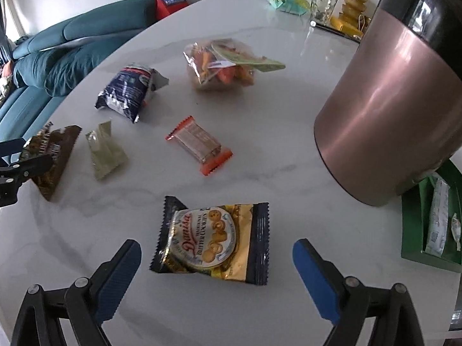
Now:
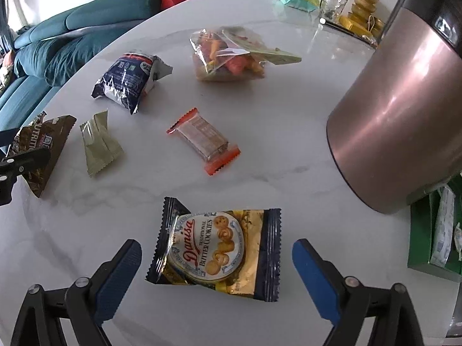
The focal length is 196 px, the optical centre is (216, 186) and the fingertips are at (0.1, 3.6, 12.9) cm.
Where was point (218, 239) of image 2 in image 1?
[213, 230]
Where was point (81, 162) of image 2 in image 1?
[88, 168]
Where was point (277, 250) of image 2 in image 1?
[266, 240]
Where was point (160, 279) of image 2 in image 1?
[162, 268]
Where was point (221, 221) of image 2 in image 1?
[215, 214]
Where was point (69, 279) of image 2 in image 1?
[77, 275]
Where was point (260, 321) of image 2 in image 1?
[253, 307]
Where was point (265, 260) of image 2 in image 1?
[255, 248]
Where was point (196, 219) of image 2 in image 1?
[193, 213]
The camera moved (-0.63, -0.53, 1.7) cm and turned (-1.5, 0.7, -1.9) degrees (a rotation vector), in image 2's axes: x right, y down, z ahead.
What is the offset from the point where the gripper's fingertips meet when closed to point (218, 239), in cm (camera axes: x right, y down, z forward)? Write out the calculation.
Match in image 1: (213, 230)
Lens distortion: small
Corrected for the turn = (213, 230) rotated by (1.5, -0.7, 1.9) degrees = (209, 224)
Disparity in y = 224 - 239 = -15 px
Pixels from centre = 224 - 186 = 38 px
Depth = (focal length * move down - pixels from centre * move ahead) / disparity = (196 * (-0.53) - 38 * 1.7) / (-15) = (-103.88 - 64.6) / (-15) = -168.48 / (-15) = 11.2 cm
Right of the camera = (x - centre x) * depth / focal length = (218 - 216) * 11.2 / 196 = 0.1 cm
Down from the camera = (y - centre y) * depth / focal length = (239 - 186) * 11.2 / 196 = 3.0 cm
Offset = (right, down, depth) - fingertips = (0.1, 3.0, 11.2) - (0.1, 3.6, 12.9) = (0.0, -0.6, -1.7) cm
Between the fingers? yes
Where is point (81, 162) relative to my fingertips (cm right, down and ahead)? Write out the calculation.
Match in image 1: (88, 168)
Lens distortion: too large to triangulate
Estimated depth: about 15.7 cm
Right of the camera: about -13.1 cm
Down from the camera: about -2.3 cm
Offset = (right, down, depth) - fingertips = (-13.1, -2.3, 15.7) - (0.1, 3.6, 12.9) = (-13.2, -5.9, 2.8) cm
Between the fingers? no
